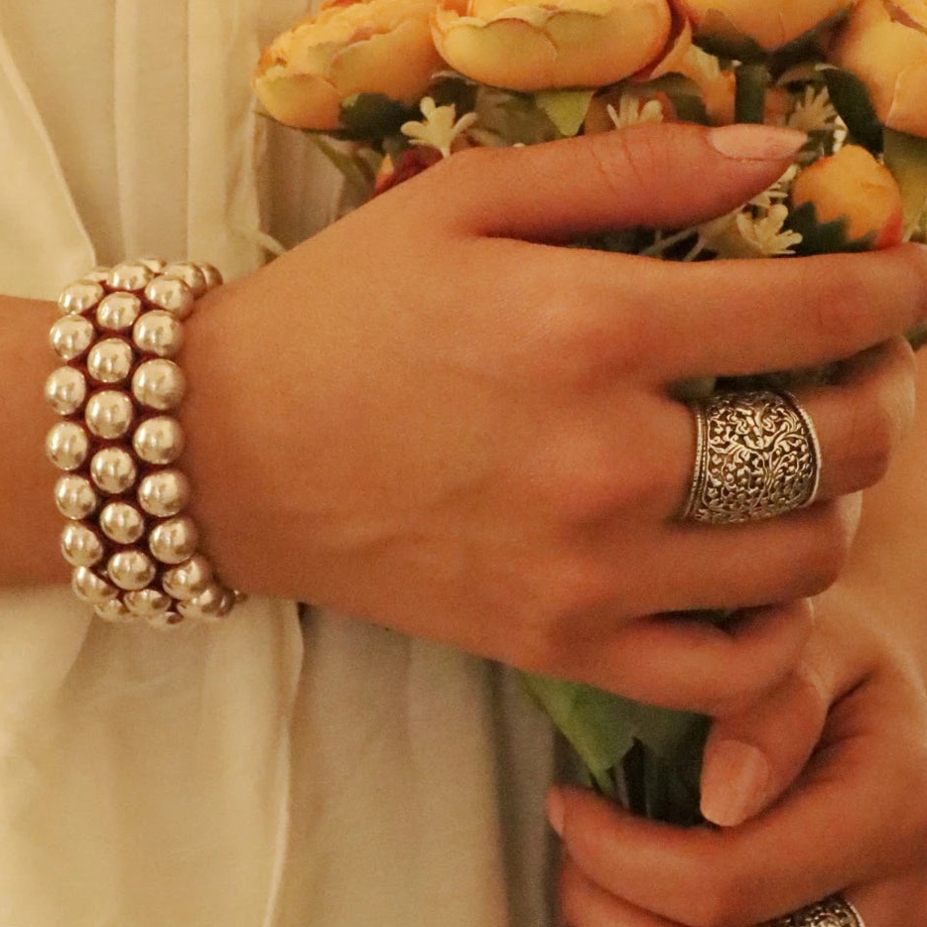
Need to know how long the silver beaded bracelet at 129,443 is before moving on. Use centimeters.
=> 6.5 centimeters
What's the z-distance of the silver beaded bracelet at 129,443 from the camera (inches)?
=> 13.5 inches
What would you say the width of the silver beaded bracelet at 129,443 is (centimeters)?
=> 2.5 centimeters
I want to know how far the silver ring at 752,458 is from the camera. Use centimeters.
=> 33.3 centimeters
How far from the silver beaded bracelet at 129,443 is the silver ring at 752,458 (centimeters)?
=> 11.1 centimeters
